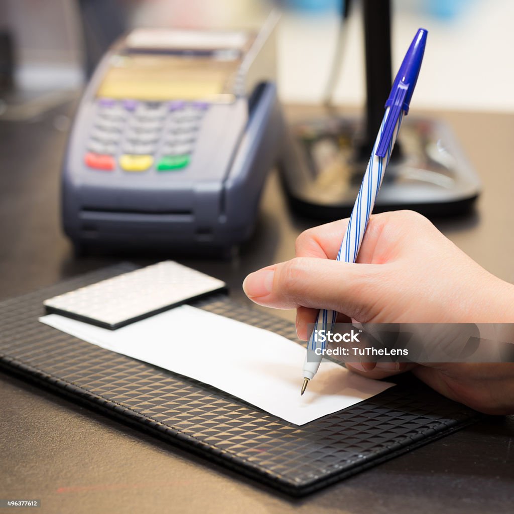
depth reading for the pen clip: 43.0 cm
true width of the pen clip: 0.4 cm
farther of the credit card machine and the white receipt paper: The credit card machine
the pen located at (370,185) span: 14.0 cm
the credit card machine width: 10.5 cm
